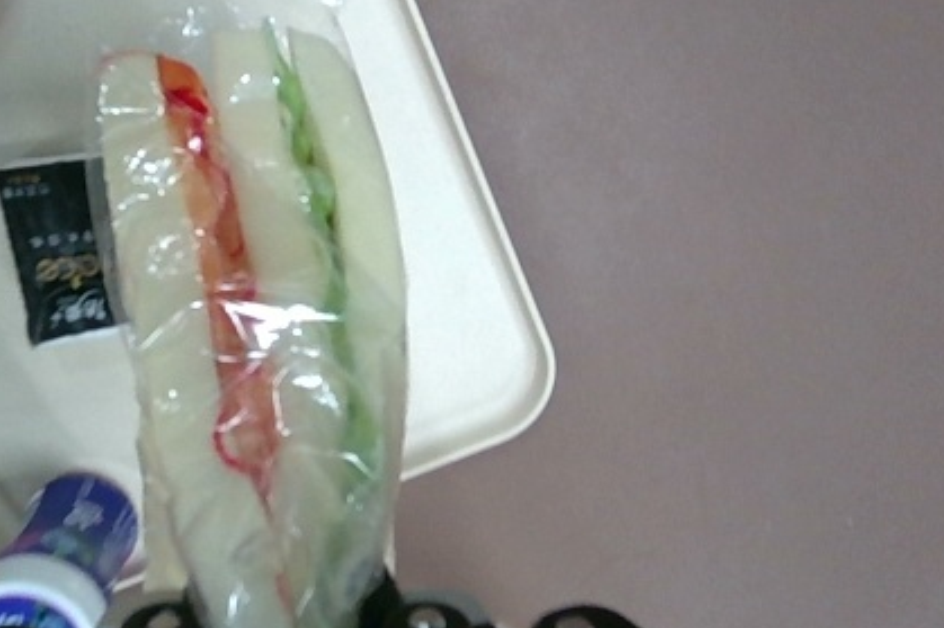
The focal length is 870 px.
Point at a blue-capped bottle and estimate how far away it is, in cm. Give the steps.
Pixel: (43, 557)
Opposite edges: (6, 547), (105, 613)
Size in pixels = √((105 − 6)² + (613 − 547)²) = 119 px
Real size ≈ 4.6 cm
Depth = focal length × real size ÷ size in pixels = 870 × 4.6 ÷ 119 = 33.6 cm
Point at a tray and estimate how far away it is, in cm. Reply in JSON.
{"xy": [435, 223], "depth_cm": 35.9}
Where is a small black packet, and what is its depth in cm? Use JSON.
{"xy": [57, 248], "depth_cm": 33.1}
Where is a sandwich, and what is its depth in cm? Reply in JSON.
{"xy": [253, 361], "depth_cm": 13.6}
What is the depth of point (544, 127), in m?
0.351
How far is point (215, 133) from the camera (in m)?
0.155
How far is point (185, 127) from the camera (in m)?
0.154
